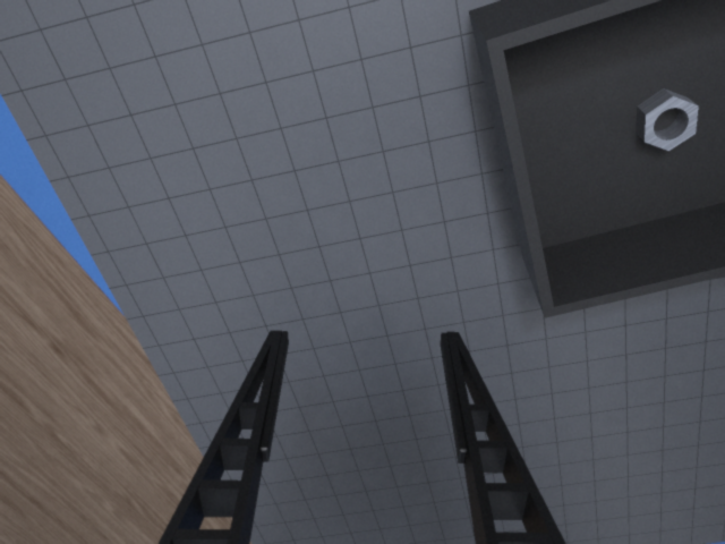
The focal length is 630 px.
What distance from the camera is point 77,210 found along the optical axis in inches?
11.14

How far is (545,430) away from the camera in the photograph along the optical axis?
0.35 meters

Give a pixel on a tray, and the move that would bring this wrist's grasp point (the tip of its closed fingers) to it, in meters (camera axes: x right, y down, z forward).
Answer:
(593, 149), offset (0.095, -0.067, 0.101)

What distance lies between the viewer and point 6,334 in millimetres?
1423

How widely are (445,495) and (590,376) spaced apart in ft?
0.40

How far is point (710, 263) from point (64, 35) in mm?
264

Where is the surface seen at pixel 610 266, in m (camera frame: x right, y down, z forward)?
(0.103, -0.002, 0.260)

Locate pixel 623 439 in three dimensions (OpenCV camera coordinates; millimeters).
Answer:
(149, 95, 357)

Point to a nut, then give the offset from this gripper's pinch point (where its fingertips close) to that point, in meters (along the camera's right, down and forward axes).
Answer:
[675, 129], offset (0.124, -0.073, 0.091)

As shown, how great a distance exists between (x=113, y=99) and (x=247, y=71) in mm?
57

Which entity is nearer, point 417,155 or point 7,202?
point 417,155

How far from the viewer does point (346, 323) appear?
0.32m

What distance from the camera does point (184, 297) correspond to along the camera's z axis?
1.012 feet

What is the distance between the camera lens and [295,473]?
14.91 inches

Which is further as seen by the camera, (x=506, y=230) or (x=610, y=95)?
(x=506, y=230)

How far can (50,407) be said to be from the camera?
60.93 inches

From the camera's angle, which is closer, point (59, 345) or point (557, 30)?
point (557, 30)

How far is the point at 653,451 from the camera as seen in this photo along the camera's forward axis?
1.187 feet

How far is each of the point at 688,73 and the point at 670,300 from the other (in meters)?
0.11
